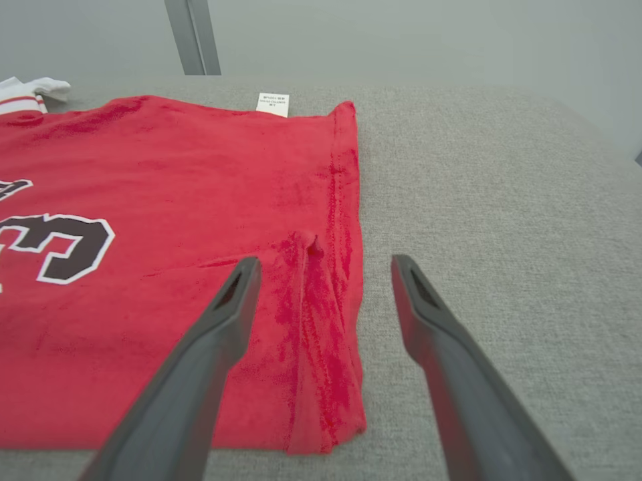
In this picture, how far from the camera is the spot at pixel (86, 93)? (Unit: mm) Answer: Somewhere near 324 mm.
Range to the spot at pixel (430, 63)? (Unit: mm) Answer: 628 mm, roughly.
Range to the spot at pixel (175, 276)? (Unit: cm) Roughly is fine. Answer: Somewhere near 16 cm.
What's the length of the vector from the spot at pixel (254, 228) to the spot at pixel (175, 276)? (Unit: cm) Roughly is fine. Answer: approx 5 cm
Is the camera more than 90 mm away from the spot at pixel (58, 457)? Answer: Yes
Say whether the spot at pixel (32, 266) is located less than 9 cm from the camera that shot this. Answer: No
